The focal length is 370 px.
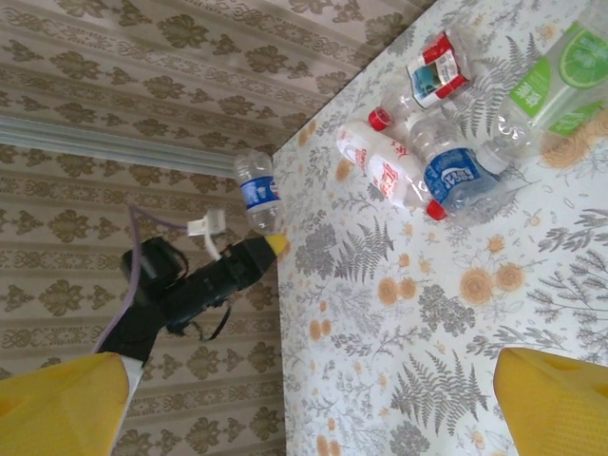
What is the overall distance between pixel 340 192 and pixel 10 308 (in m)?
0.623

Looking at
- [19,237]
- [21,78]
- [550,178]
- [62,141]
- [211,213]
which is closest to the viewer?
[550,178]

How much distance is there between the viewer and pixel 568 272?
0.345 m

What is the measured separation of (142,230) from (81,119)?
9.85 inches

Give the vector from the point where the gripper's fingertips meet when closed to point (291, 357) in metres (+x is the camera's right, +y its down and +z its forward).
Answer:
(-0.034, 0.239, 0.689)

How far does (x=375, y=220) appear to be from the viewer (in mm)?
584

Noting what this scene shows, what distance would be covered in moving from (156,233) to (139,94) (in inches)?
11.53

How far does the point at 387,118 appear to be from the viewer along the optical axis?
54.2 centimetres

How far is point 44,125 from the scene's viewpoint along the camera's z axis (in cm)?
72.8

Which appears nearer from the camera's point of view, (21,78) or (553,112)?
(553,112)

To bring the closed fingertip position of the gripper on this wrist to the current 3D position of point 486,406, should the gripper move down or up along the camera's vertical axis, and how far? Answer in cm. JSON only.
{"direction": "down", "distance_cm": 16.0}

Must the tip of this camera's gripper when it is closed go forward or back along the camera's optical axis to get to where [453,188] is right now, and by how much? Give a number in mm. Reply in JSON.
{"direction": "forward", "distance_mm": 296}

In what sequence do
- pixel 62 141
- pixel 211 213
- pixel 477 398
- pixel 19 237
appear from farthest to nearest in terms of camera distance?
pixel 62 141 > pixel 19 237 > pixel 211 213 > pixel 477 398

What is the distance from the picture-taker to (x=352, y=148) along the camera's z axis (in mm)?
578

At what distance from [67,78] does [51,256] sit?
0.330 meters

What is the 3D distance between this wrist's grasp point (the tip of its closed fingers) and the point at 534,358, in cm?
5.1

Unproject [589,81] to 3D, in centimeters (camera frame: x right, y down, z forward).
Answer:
(23.0, -11.9, 29.9)

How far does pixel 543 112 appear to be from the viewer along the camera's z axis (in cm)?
32.3

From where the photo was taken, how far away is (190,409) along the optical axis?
29.72 inches

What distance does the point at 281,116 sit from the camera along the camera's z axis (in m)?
0.776

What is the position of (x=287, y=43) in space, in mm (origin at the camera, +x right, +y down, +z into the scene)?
(-31, -290, 581)

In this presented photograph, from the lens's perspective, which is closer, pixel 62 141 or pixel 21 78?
pixel 21 78

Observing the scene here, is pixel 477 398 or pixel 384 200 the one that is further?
pixel 384 200

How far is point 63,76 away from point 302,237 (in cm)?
51.0

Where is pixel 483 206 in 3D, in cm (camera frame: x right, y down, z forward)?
(19.7, -2.4, 41.2)

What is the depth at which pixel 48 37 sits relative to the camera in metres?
0.535

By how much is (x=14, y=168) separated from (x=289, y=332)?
0.632 meters
